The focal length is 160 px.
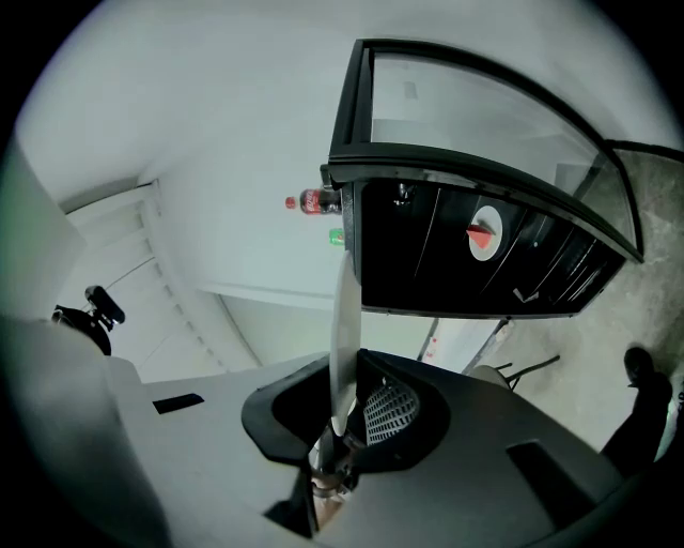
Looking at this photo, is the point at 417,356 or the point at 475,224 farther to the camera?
the point at 417,356

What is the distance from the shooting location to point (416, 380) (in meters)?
0.067

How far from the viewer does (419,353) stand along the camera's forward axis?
4.448 feet

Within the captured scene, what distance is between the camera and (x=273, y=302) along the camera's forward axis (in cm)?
101.9

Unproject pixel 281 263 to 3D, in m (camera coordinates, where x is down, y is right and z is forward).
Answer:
(-0.055, -0.387, 0.878)

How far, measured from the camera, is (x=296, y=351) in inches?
64.87

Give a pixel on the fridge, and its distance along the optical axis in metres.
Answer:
[470,247], 0.431 metres

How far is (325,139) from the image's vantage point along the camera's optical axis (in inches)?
20.85

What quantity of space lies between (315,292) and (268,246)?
1.235 ft

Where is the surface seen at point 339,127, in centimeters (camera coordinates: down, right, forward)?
(-16.6, -1.2, 14.7)

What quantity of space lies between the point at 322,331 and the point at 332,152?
1.388 metres

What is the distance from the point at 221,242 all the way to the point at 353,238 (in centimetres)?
103.3

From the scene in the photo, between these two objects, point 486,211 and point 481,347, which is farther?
point 481,347

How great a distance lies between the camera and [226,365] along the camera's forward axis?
69.65 inches

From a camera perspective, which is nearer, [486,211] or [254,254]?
[486,211]

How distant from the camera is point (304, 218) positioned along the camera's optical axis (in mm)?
723

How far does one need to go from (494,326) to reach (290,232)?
1414 mm

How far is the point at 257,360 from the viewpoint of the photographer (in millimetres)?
2076
